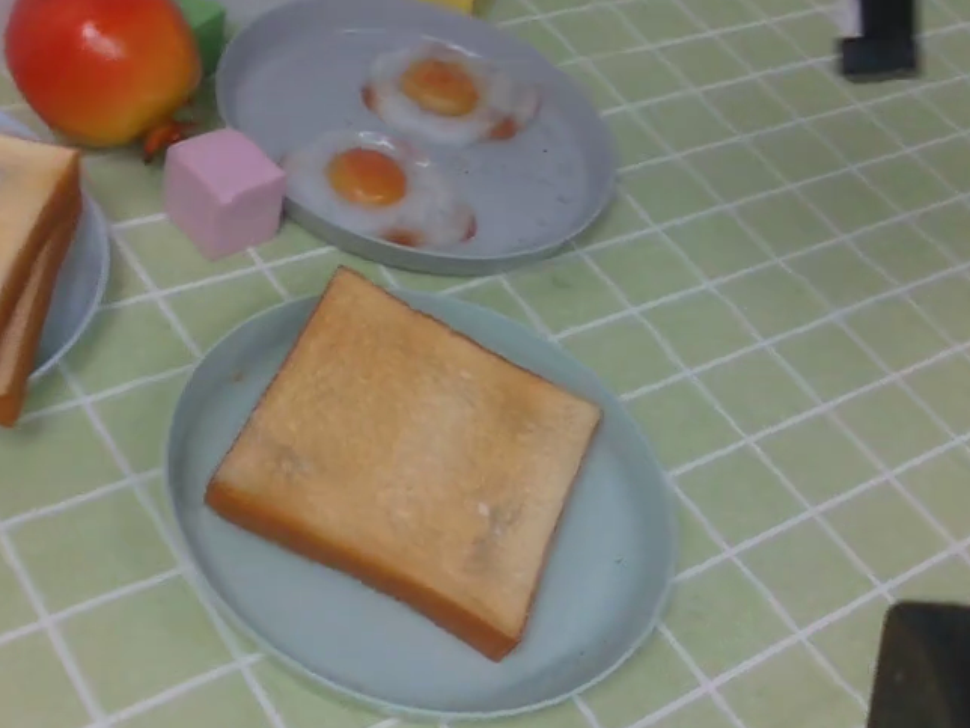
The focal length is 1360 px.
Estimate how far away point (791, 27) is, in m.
0.88
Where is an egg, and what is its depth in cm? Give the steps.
Location: (363, 177)
Edges: (283, 157), (473, 215)
Span in pixels = sqrt((473 - 283)^2 + (215 - 157)^2) = 199 px
Actual span ≈ 9.4 cm
Distance = focal length * actual span / span in pixels = 1360 * 9.4 / 199 = 64.2 cm
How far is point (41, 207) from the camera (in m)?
0.48
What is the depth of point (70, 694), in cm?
43.4
